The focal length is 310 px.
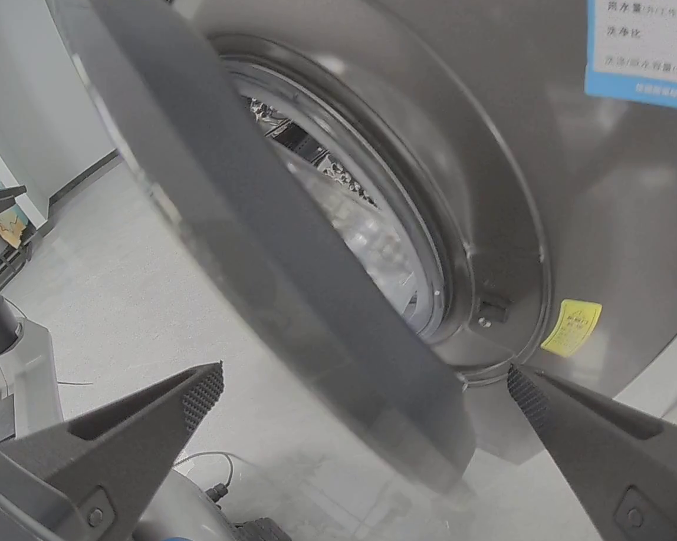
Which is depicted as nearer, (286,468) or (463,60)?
(463,60)

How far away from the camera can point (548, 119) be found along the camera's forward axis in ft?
0.219

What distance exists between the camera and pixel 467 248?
138 mm

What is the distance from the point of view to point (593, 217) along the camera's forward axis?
79 millimetres

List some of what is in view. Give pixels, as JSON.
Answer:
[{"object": "drum", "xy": [345, 191]}]

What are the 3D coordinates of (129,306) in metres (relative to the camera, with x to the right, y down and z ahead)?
(-0.796, 0.162, 1.064)

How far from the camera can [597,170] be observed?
0.221 feet

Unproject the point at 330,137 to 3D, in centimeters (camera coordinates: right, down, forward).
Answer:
(-0.5, -6.7, 14.4)

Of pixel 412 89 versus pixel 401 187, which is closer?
pixel 412 89

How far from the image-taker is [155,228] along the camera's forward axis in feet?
4.652

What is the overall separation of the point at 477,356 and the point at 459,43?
0.644 ft

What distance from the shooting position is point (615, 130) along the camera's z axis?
0.056 metres

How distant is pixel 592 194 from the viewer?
0.241ft

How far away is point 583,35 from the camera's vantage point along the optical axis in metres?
0.045

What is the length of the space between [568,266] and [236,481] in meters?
0.714

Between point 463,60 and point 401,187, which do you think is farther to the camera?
point 401,187

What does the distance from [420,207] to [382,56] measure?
0.238ft

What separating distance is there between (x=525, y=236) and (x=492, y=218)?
0.049 ft
